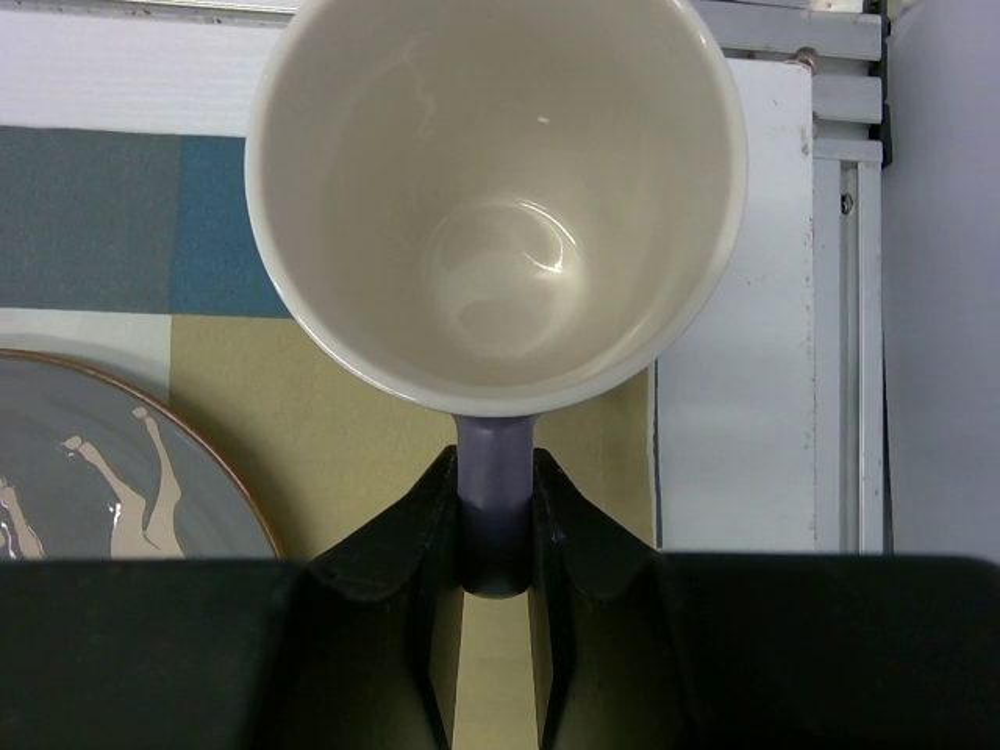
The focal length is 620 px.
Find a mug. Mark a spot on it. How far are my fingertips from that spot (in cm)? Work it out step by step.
Where the fingertips would meet: pixel (494, 459), depth ~ 14.9 cm
Mug: pixel (497, 186), depth ~ 14.6 cm
Forward = object depth - fingertip depth = 14.6 - 14.9 = -0.3 cm
Right of the fingertips ~ 0.1 cm
Down from the fingertips ~ -6.5 cm
Straight-line distance = sqrt(forward**2 + right**2 + down**2) = sqrt((-0.3)**2 + 0.1**2 + (-6.5)**2) = 6.5 cm
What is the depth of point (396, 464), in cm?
22.5
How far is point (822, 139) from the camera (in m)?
0.268
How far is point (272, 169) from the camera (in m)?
0.098
